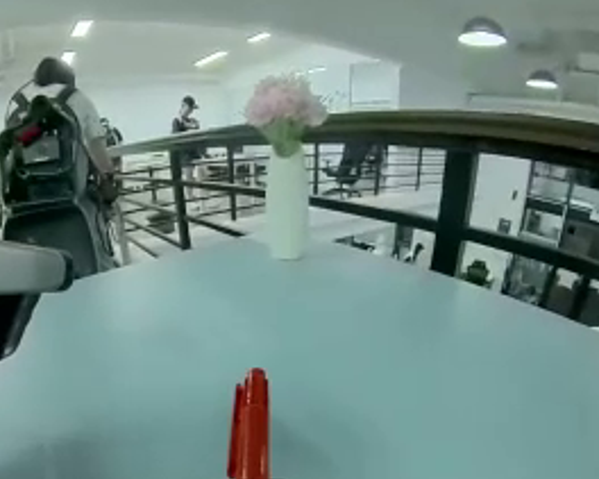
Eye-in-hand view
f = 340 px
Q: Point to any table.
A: <550, 409>
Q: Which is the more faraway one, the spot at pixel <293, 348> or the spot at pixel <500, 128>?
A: spot at pixel <500, 128>
